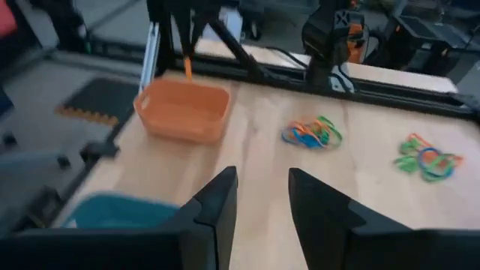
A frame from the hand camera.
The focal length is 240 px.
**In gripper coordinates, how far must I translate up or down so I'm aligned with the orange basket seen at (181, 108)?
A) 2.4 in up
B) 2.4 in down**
B

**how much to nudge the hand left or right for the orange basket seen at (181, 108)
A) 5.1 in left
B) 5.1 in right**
A

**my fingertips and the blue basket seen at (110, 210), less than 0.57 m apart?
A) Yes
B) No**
A

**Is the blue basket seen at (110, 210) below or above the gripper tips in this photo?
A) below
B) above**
A

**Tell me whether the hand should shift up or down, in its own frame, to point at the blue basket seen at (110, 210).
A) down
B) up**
A

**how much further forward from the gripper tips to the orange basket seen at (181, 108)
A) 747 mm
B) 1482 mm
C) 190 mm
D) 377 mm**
D

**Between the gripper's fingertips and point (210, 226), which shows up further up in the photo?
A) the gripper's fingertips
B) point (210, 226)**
A

